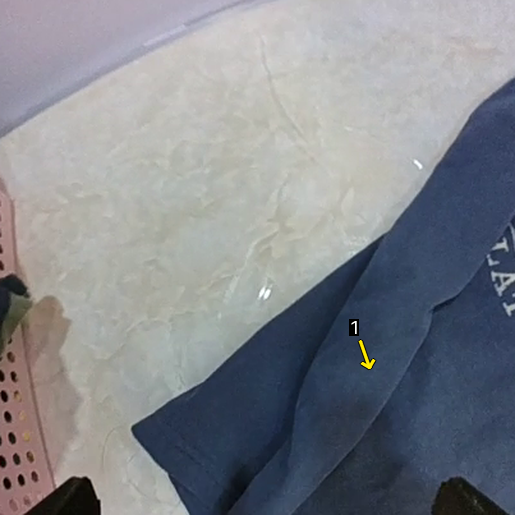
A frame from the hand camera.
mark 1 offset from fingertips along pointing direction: 14.3 cm
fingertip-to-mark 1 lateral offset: 6.1 cm right
